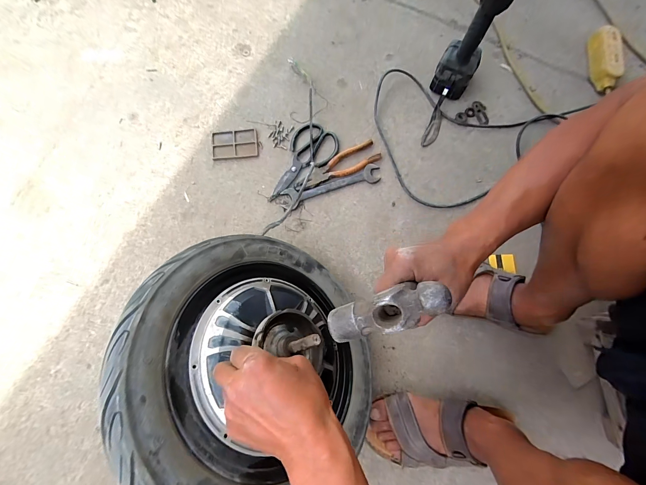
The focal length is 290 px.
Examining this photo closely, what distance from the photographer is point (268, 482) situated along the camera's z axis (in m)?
0.312

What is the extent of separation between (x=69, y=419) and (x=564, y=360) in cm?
87.5

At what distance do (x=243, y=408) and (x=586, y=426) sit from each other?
0.605 m

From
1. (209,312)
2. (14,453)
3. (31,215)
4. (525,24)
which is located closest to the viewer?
(209,312)

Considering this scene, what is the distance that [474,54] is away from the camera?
0.564 meters

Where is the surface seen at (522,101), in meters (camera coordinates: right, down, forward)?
(0.435, -0.307, 0.631)

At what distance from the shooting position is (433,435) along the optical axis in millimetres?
452

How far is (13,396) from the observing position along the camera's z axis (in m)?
0.492

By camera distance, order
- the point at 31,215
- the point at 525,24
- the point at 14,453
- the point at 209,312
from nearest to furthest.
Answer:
the point at 209,312 < the point at 14,453 < the point at 31,215 < the point at 525,24

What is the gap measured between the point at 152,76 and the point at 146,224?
0.342m

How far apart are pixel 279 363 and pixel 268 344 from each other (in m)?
0.091

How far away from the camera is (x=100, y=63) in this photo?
65.0 centimetres

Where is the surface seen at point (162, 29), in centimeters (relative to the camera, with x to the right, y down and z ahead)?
(-36.7, -48.6, 66.1)

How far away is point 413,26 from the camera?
0.645 m

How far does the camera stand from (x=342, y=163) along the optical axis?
610 mm

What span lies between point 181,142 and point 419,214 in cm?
52.5

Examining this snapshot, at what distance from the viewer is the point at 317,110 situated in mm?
645

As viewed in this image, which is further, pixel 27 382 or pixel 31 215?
pixel 31 215

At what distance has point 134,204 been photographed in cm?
58.2

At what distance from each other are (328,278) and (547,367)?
0.434 meters

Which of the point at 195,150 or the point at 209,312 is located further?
the point at 195,150

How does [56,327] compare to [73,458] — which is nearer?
[73,458]

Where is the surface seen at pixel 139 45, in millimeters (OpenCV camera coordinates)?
(-418, -448, 656)
